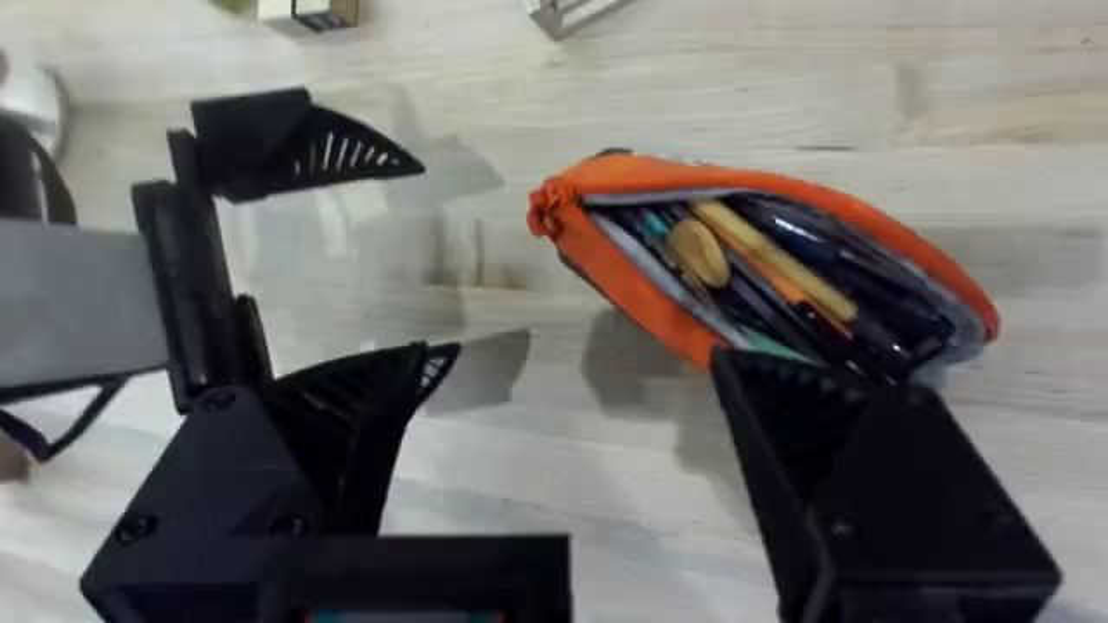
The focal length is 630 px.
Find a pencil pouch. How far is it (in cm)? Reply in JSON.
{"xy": [745, 260], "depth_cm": 33.3}
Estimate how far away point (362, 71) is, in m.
0.459
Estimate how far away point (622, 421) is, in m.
0.393
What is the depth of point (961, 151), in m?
0.331
